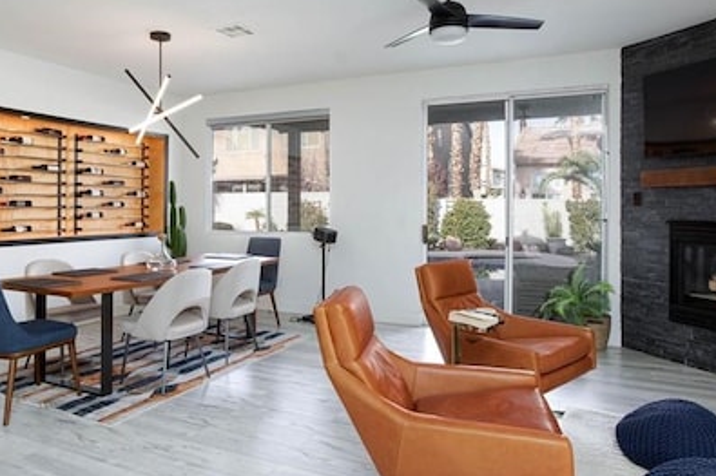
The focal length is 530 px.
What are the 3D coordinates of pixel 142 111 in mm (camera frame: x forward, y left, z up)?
(6561, 2751, 1618)

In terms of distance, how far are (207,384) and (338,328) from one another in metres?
2.13

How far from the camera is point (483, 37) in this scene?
4648mm

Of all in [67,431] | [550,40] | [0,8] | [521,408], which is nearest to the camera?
[521,408]

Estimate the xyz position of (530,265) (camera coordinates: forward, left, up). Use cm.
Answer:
(560, -175, -26)

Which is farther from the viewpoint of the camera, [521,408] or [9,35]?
[9,35]

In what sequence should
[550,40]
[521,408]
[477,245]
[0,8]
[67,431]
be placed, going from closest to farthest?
[521,408]
[67,431]
[0,8]
[550,40]
[477,245]

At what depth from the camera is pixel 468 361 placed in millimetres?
3461

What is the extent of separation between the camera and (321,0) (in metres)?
3.74

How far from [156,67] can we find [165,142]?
5.44ft

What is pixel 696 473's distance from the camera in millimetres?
2201

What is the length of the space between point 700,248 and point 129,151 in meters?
6.10

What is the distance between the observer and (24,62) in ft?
16.7

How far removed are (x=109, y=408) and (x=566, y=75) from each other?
4.92 m

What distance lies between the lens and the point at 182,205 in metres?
7.28

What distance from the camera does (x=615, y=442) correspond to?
311 cm

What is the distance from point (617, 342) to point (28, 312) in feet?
17.0

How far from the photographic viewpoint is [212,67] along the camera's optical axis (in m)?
5.59

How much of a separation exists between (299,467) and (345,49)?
12.2 ft

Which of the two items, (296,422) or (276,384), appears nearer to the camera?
(296,422)

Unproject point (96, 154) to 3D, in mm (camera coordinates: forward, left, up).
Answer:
(6013, 3046, 976)

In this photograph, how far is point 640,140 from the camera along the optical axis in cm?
494

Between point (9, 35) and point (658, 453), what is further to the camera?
point (9, 35)
